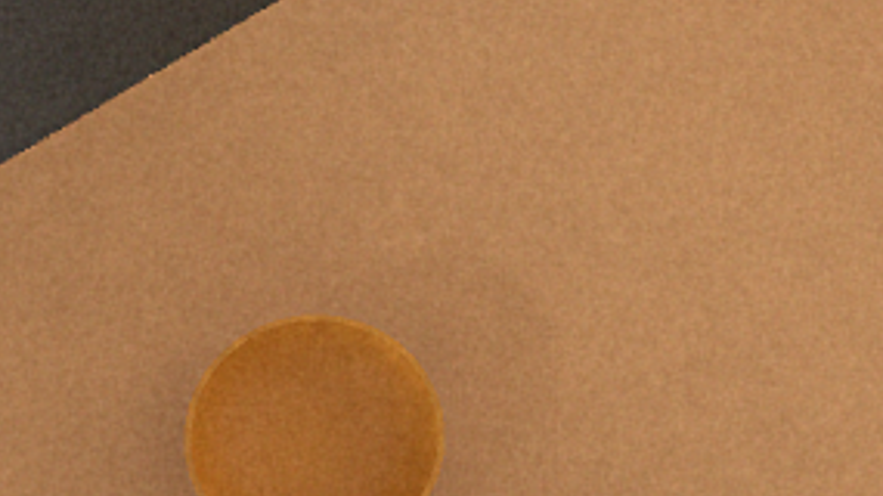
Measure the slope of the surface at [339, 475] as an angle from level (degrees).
0
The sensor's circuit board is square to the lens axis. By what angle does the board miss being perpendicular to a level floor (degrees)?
63
